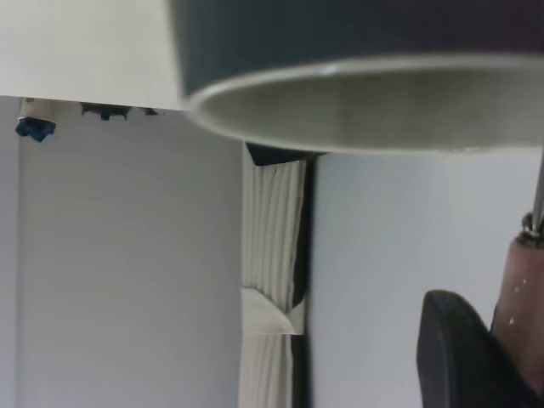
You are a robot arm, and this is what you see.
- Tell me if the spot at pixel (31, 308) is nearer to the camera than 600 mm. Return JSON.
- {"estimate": false}
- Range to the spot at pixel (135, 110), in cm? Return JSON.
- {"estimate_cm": 133.2}
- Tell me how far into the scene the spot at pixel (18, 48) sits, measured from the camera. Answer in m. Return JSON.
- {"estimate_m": 0.396}
